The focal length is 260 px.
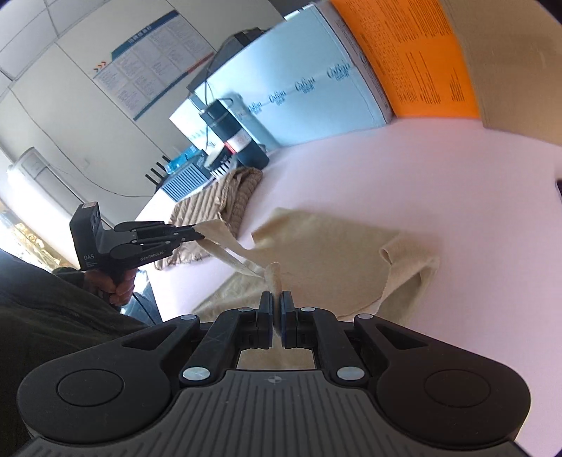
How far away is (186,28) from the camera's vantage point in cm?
208.1

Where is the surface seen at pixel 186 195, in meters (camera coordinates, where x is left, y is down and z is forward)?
(0.350, -0.152, 1.016)

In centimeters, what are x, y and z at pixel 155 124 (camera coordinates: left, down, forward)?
(114.9, -106.4, 222.9)

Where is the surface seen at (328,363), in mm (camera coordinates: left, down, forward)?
(-14, 33, 60)

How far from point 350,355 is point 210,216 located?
0.556m

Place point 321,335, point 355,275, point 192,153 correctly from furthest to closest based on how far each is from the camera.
point 192,153 → point 355,275 → point 321,335

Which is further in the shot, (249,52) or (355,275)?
(249,52)

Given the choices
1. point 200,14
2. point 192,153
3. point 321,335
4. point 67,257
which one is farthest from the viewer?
point 200,14

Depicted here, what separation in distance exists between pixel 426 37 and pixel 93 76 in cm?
273.9

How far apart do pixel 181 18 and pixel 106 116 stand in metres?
1.366

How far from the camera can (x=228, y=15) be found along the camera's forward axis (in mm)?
2254

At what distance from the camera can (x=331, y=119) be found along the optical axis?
528 mm

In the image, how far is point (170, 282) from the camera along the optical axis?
0.598m

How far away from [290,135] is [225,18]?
2.826 metres

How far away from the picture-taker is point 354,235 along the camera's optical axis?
0.340 metres

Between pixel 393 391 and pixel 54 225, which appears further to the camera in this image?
pixel 54 225

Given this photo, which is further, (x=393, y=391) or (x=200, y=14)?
(x=200, y=14)

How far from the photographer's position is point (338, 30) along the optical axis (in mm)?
346

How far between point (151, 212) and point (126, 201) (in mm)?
1201

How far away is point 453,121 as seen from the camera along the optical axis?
34.7 centimetres

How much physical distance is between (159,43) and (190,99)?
2172mm

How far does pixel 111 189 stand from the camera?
2.126 meters

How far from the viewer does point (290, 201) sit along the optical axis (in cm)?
50.2
